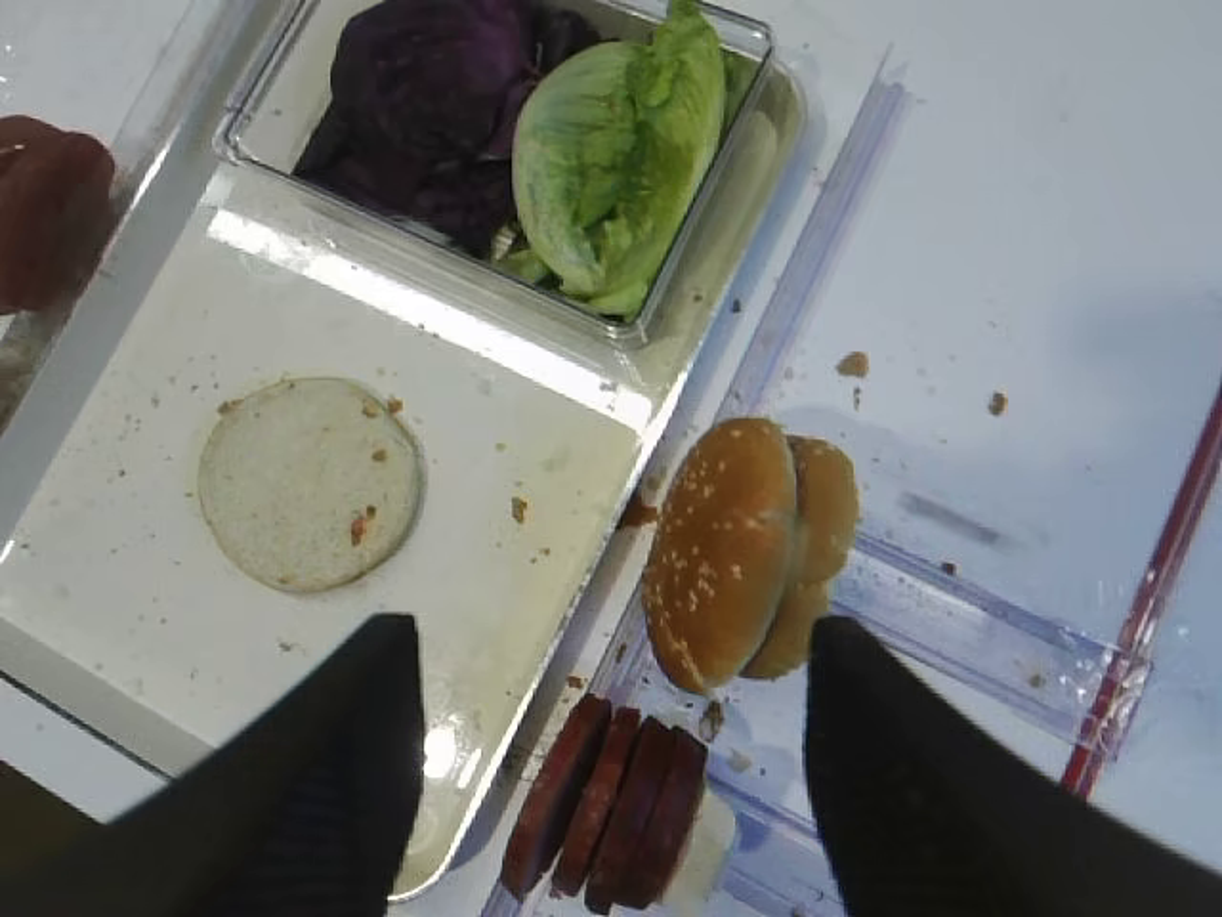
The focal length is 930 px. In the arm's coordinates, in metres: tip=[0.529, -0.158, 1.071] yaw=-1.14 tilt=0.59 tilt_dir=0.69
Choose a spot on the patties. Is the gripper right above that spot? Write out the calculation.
Patties: pixel (611, 803)
Spot straight below the gripper: (704, 644)
Error right in the image ≈ -0.033 m
Error up in the image ≈ -0.052 m
Image right, in the arm's axes = (cos(yaw), sin(yaw)) = (cos(-1.14), sin(-1.14)) = (0.418, -0.909)
Image up, in the arm's axes = (-sin(yaw), cos(yaw)) = (0.909, 0.418)
Move = error right × image right + error up × image up = -0.033 × (0.418, -0.909) + (-0.052) × (0.909, 0.418) = (-0.061, 0.008) m
Target = tip + move = (0.529, -0.158) + (-0.061, 0.008) = (0.468, -0.150) m
Length of the move = √((-0.061)² + 0.008²) = 0.062 m
Lined up (within 0.02 m)? 0.062 ≥ 0.02, so no
